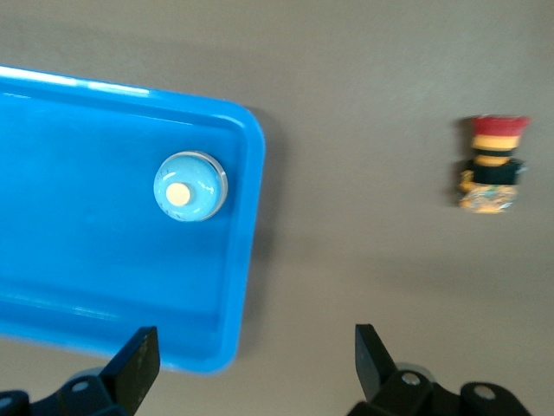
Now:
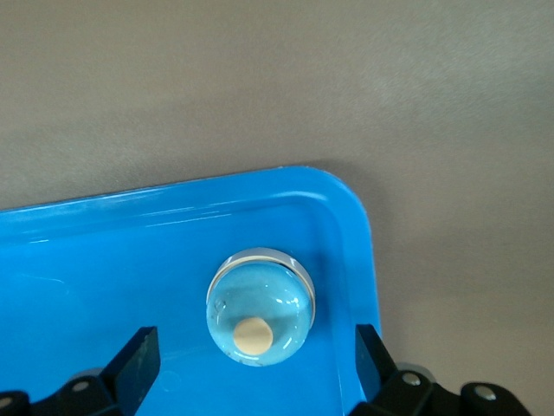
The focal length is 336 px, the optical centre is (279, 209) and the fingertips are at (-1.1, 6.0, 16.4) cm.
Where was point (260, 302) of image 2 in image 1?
[189, 178]
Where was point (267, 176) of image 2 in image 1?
[215, 103]
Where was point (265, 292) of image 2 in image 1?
[195, 174]
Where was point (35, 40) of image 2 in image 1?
out of view
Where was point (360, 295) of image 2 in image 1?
[246, 204]
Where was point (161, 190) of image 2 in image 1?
[149, 90]
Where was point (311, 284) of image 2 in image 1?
[226, 184]
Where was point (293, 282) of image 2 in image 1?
[214, 176]
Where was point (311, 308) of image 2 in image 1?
[219, 198]
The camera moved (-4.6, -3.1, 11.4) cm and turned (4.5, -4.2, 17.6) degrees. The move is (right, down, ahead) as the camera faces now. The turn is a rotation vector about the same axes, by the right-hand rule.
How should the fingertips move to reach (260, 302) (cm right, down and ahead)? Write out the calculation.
Match in image 1: (189, 178)
Lens distortion: small
Without the rotation = (189, 178) rotated by (-4.5, 4.2, -17.6) degrees = (214, 229)
Disparity in y = 229 - 302 = -73 px
Pixels from centre = 229 - 209 = 20 px
Depth = (focal length × move down - pixels from centre × move ahead) / disparity = (336 × (-3.1) - 20 × 11.4) / (-73) = (-1041.6 - 228) / (-73) = -1269.6 / (-73) = 17.4 cm
Right of the camera = (x - centre x) × depth / focal length = (260 - 279) × 17.4 / 336 = -1.0 cm
Down from the camera = (y - centre y) × depth / focal length = (302 - 209) × 17.4 / 336 = 4.8 cm
From the fingertips = (right, down, depth) - fingertips = (-1.0, 4.8, 17.4) - (-1.1, 6.0, 16.4) = (0.1, -1.2, 1.0) cm
Between the fingers? maybe
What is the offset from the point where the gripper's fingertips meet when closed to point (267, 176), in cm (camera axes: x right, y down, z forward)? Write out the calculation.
Match in image 1: (215, 103)
Lens distortion: small
Without the rotation = (215, 103) rotated by (-4.5, 4.2, -17.6) degrees = (217, 152)
Disparity in x = 217 - 267 = -50 px
Pixels from centre = 217 - 279 = -62 px
Depth = (focal length × move right - pixels from centre × move ahead) / disparity = (336 × (-4.6) - (-62) × 11.4) / (-50) = (-1545.6 - (-706.8)) / (-50) = -838.8 / (-50) = 16.8 cm
Right of the camera = (x - centre x) × depth / focal length = (267 - 279) × 16.8 / 336 = -0.6 cm
Down from the camera = (y - centre y) × depth / focal length = (176 - 209) × 16.8 / 336 = -1.6 cm
From the fingertips = (right, down, depth) - fingertips = (-0.6, -1.6, 16.8) - (-1.1, 6.0, 16.4) = (0.5, -7.6, 0.4) cm
Between the fingers? no
